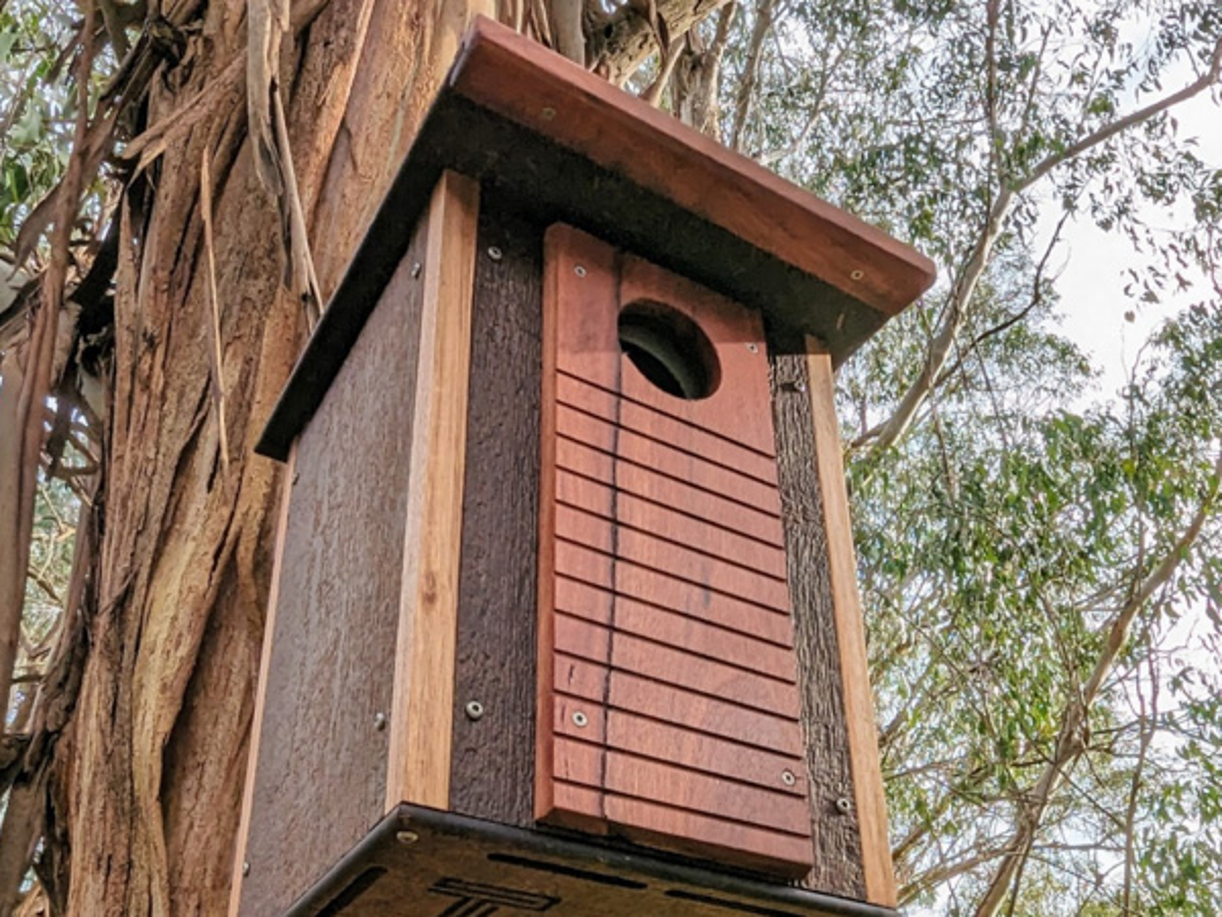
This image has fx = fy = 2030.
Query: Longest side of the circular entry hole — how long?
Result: 7.5 cm
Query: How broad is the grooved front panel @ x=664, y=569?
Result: 12.8 cm
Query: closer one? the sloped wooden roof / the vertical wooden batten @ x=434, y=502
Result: the vertical wooden batten
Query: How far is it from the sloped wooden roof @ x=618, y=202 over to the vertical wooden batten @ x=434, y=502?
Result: 25.4 cm
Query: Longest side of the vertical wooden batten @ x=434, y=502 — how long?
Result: 32.3 cm
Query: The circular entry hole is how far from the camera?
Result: 124.5 cm
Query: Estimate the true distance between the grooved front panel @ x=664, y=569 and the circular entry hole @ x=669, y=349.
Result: 20.2 cm
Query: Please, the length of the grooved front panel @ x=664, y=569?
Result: 31.8 cm
